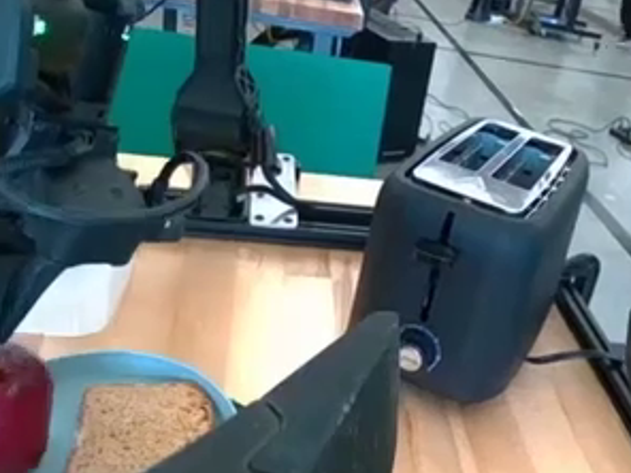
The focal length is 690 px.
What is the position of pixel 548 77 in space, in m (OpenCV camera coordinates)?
(1.702, -1.161, 4.828)

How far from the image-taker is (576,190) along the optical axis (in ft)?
1.860

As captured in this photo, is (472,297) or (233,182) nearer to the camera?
(472,297)

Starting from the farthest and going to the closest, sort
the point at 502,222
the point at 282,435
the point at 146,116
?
the point at 146,116 → the point at 502,222 → the point at 282,435

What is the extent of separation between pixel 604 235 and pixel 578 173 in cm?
248.6

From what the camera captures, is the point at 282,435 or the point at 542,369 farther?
the point at 542,369

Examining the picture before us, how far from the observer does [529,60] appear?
5029 mm

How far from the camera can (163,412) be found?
1.700 feet

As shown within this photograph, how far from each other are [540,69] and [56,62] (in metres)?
5.040

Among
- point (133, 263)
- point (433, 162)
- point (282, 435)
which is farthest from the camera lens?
point (133, 263)

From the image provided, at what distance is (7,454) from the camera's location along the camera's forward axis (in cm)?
43.4

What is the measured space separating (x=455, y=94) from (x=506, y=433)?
147.66 inches

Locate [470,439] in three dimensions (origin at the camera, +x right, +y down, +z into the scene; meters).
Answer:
(0.123, 0.161, 0.534)

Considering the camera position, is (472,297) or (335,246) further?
(335,246)

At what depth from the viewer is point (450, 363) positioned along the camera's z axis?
536 mm

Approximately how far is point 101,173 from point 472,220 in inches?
9.94

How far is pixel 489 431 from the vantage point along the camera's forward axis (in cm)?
54.5

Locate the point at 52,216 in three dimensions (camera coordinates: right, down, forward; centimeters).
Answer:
(-12.1, -1.0, 35.0)

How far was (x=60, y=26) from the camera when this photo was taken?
32.3 centimetres

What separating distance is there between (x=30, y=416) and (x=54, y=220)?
154mm

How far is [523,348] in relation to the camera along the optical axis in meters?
0.560

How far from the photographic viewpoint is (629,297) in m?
2.394

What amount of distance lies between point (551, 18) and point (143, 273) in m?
5.674
